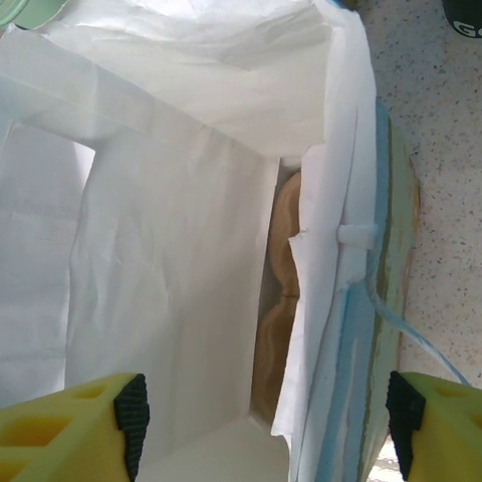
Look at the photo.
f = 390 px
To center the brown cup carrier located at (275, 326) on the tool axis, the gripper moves 1.0 centimetres to the right and 13.3 centimetres down.
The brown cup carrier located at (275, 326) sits 23.5 centimetres from the gripper's fingertips.
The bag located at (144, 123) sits 16.0 centimetres from the gripper's fingertips.
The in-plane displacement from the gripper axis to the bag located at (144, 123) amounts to 6.2 centimetres to the left and 3.9 centimetres up.
